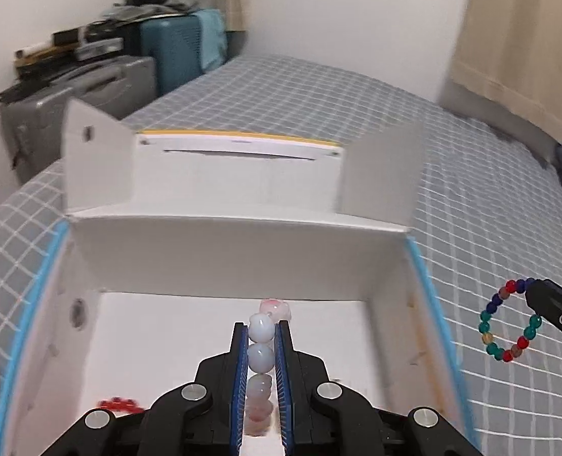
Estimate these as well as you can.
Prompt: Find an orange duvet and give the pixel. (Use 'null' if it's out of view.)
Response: null

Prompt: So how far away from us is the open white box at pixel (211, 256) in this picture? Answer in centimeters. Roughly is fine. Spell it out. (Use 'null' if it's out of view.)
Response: thirty centimetres

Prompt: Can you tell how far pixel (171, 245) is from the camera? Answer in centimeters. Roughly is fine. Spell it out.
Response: twenty-eight centimetres

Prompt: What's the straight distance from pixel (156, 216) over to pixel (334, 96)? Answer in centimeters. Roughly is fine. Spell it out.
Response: eighty-eight centimetres

